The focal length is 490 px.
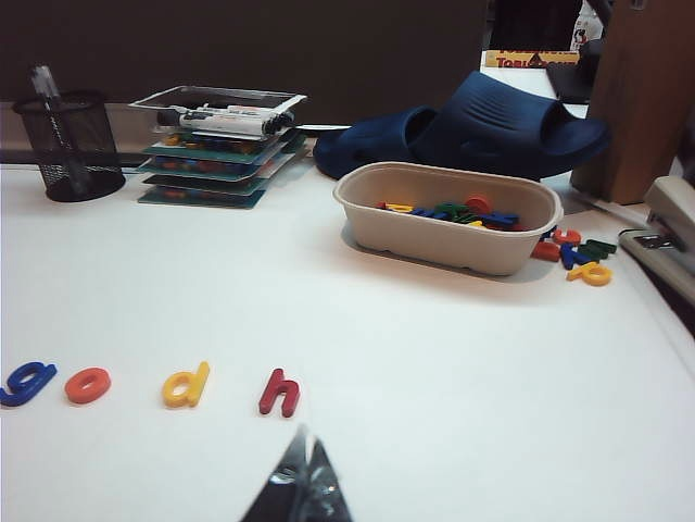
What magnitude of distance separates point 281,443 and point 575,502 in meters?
0.15

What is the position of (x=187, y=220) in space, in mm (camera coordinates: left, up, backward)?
(168, 40, -500)

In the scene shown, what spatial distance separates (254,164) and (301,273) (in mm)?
175

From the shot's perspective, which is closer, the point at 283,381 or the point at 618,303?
the point at 283,381

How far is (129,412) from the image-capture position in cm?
28.8

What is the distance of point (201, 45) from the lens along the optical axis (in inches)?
25.78

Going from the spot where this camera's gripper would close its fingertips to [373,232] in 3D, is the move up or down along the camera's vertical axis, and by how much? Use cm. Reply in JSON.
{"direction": "up", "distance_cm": 6.0}

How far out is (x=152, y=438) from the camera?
10.71 inches

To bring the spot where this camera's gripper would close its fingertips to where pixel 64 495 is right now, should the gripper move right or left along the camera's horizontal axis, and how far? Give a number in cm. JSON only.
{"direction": "left", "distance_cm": 13.3}

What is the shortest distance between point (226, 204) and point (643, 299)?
1.302 feet

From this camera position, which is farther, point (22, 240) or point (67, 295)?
point (22, 240)

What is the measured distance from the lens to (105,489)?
0.806ft

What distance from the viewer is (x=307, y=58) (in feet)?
2.13

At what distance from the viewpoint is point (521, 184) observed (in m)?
0.45

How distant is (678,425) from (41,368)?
0.38 metres

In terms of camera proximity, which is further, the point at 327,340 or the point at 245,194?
the point at 245,194

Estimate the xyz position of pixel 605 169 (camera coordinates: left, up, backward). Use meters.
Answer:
(-0.256, 0.092, -0.505)

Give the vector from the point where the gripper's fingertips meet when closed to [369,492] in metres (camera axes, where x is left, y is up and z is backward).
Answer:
(-0.017, -0.077, -0.148)

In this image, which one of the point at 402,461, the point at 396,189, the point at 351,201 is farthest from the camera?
the point at 396,189

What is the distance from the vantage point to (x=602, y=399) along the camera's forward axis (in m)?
0.29

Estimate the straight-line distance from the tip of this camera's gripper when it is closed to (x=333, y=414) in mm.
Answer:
196

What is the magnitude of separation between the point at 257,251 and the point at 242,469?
22.3 cm

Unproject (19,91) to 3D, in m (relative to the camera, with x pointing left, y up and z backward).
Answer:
(0.482, 0.241, -0.711)

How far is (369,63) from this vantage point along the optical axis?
64.8 centimetres

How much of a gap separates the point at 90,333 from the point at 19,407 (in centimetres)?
6.8

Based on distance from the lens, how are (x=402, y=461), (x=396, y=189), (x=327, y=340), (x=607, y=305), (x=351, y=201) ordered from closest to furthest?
(x=402, y=461), (x=327, y=340), (x=607, y=305), (x=351, y=201), (x=396, y=189)

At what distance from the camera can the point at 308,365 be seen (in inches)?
12.55
